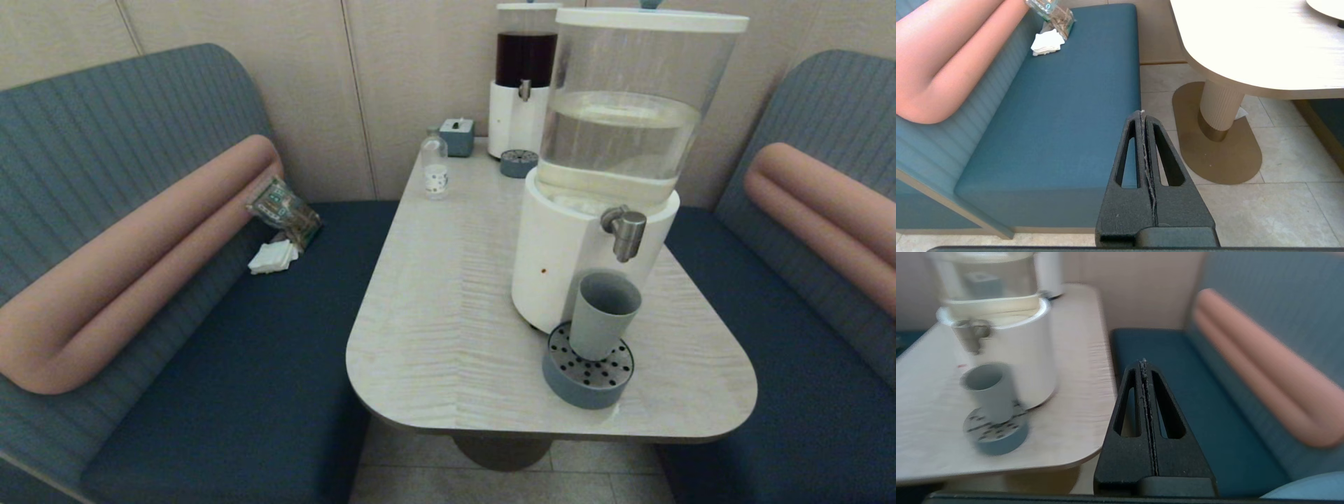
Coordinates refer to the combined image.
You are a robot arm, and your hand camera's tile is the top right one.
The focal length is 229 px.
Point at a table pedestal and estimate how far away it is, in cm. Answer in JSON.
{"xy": [1219, 108], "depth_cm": 103.6}
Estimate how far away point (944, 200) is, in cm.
61.3
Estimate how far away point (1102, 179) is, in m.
0.593
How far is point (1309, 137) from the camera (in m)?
1.172
